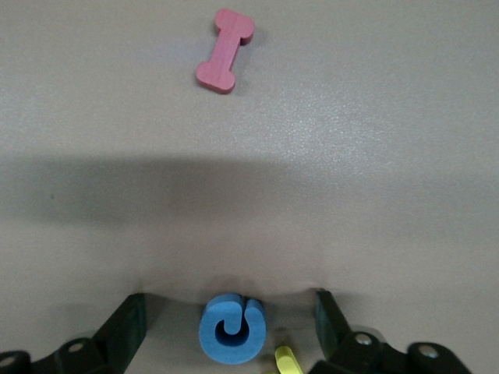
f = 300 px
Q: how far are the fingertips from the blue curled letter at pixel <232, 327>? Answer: Approximately 2.4 cm.
